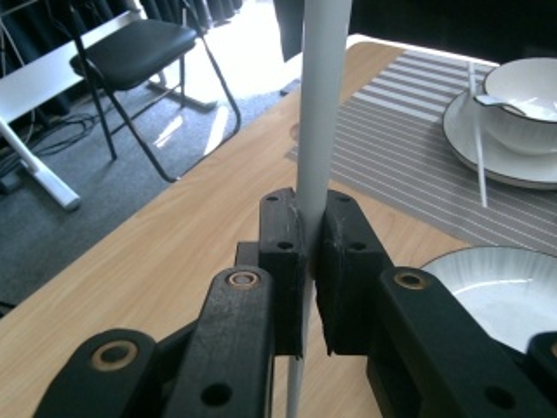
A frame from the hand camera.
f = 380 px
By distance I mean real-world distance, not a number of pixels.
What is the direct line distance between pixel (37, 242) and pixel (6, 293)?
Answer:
About 20.4 cm.
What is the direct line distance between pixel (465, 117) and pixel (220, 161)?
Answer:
About 30.2 cm.
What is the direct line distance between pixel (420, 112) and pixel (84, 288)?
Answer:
About 45.5 cm.
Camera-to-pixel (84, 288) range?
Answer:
About 39.7 cm.
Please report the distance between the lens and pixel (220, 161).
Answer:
About 50.0 cm.
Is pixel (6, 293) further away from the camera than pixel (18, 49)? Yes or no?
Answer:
No.
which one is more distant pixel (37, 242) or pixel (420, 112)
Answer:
Pixel (37, 242).
